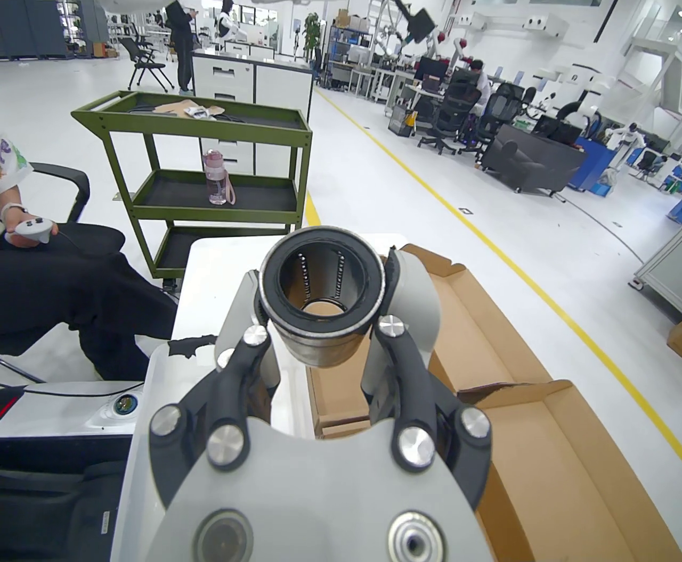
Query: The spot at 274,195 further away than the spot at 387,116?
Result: no
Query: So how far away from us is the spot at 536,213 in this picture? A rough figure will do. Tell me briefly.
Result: 250cm, roughly.
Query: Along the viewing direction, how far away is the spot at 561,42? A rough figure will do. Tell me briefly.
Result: Close to 388cm.
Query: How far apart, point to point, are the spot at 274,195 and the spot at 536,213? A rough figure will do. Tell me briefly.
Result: Just about 271cm.
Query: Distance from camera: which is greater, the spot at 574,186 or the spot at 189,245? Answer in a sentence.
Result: The spot at 574,186 sits farther back.
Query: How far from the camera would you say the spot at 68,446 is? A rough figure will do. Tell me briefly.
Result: Approximately 49cm.
